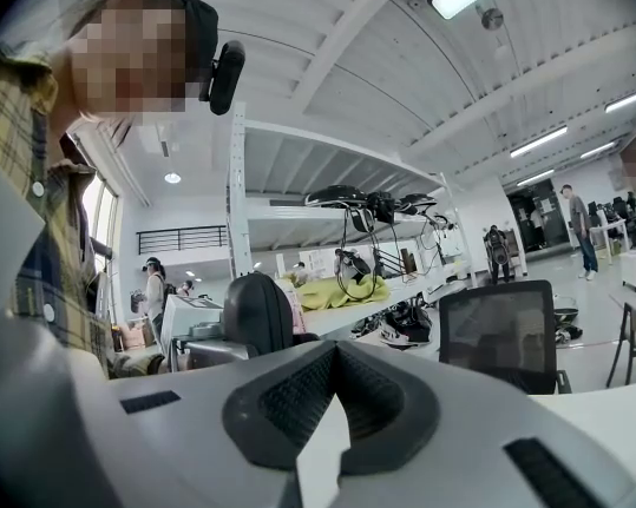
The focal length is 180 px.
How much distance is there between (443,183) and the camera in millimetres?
1499

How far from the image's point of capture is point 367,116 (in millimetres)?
1760

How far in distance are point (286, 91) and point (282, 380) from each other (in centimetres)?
206.6

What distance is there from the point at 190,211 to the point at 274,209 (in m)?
5.643

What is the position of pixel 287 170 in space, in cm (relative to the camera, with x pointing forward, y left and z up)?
(102.2, 19.1, 50.4)

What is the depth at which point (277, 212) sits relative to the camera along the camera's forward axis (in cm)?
62.2

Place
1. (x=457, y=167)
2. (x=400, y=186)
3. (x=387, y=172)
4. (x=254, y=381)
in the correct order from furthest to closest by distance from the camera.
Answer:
(x=457, y=167) > (x=400, y=186) > (x=387, y=172) > (x=254, y=381)

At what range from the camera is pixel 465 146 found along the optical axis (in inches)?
89.93

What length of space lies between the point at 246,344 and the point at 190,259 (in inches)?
223.14

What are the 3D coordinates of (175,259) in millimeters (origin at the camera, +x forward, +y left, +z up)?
(4364, 4000, -163)

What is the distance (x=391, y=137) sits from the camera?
2.151 meters

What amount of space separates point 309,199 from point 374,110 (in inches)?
66.07

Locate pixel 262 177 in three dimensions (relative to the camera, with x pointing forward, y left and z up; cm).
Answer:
(104.1, 34.6, 47.0)

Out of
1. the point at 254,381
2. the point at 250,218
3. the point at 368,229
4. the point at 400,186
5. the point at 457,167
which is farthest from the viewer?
the point at 457,167

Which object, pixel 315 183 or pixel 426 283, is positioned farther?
pixel 315 183

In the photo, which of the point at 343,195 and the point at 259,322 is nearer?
the point at 259,322

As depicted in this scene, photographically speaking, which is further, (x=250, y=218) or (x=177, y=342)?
(x=250, y=218)

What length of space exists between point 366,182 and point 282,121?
48.63 inches

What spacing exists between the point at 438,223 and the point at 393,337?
85.0 centimetres

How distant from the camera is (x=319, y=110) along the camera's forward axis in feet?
5.329

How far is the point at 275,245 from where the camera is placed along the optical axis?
1078mm

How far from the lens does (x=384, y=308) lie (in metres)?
0.735

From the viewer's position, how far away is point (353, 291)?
2.496 ft
